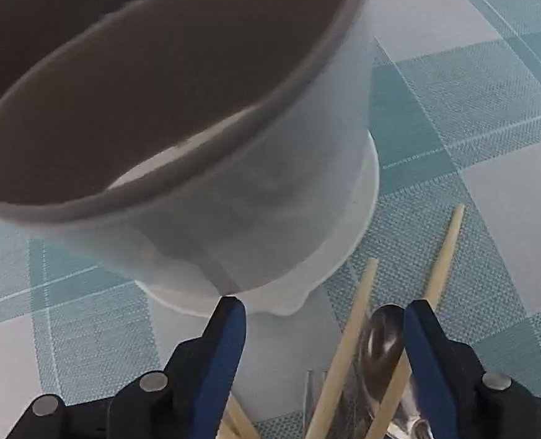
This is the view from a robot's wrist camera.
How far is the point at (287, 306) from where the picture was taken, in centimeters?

15.1 cm

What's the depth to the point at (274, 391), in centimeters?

13.9 cm

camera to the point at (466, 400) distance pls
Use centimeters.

6.7 cm

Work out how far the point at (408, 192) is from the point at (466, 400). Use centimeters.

10.8 cm

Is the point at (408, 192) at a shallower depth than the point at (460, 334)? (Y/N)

N

